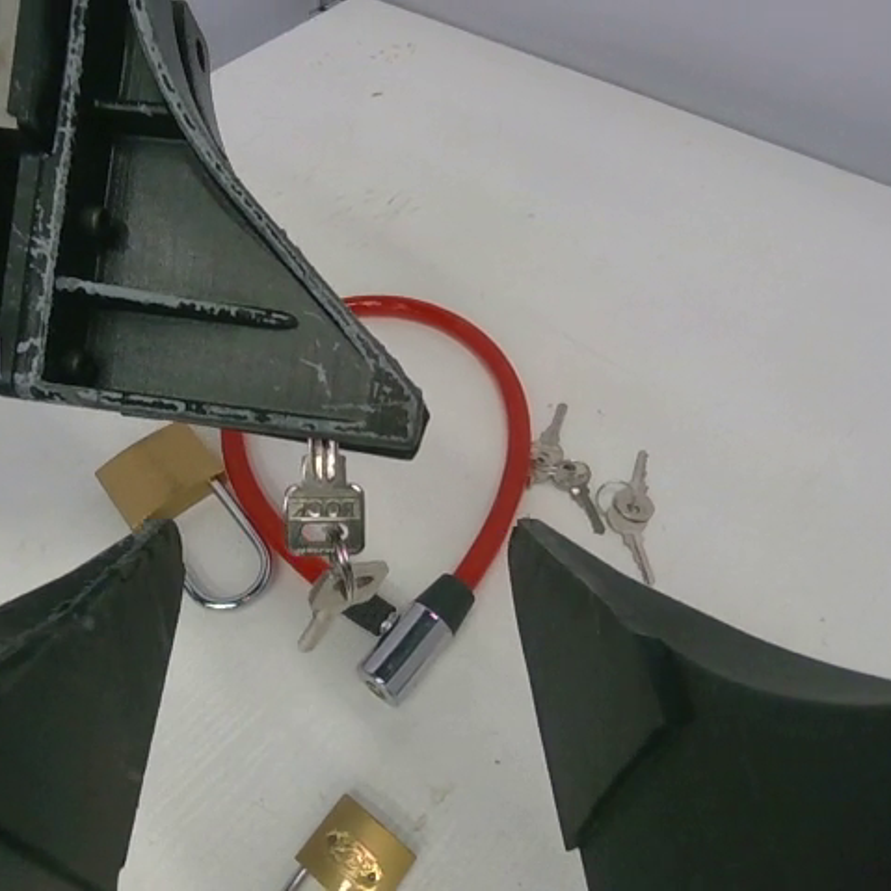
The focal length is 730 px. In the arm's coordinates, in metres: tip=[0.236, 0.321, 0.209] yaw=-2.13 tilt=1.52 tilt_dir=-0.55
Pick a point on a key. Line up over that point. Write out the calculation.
Key: at (324, 505)
Spot straight below the gripper: (353, 564)
Error right in the picture ≈ -0.006 m
Error up in the picture ≈ 0.011 m
Picture right, in the arm's axes = (cos(yaw), sin(yaw)) = (cos(-2.13), sin(-2.13)) = (-0.531, -0.848)
Picture up, in the arm's axes = (-sin(yaw), cos(yaw)) = (0.848, -0.531)
Move = error right × picture right + error up × picture up = -0.006 × (-0.531, -0.848) + 0.011 × (0.848, -0.531) = (0.013, -0.001) m
New position = tip + move = (0.236, 0.321) + (0.013, -0.001) = (0.249, 0.320) m
Distance to move = √(0.013² + (-0.001)²) = 0.013 m
Already lined up (within 0.02 m)? 0.013 < 0.02, so yes
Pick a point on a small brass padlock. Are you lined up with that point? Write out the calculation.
Small brass padlock: at (348, 854)
Spot straight below the gripper: (353, 564)
Error right in the picture ≈ -0.019 m
Error up in the picture ≈ -0.036 m
Picture right, in the arm's axes = (cos(yaw), sin(yaw)) = (cos(-2.13), sin(-2.13)) = (-0.531, -0.848)
Picture up, in the arm's axes = (-sin(yaw), cos(yaw)) = (0.848, -0.531)
Move = error right × picture right + error up × picture up = -0.019 × (-0.531, -0.848) + (-0.036) × (0.848, -0.531) = (-0.020, 0.035) m
New position = tip + move = (0.236, 0.321) + (-0.020, 0.035) = (0.216, 0.356) m
Distance to move = √((-0.020)² + 0.035²) = 0.040 m
Lined up (within 0.02 m)? 0.040 ≥ 0.02, so no
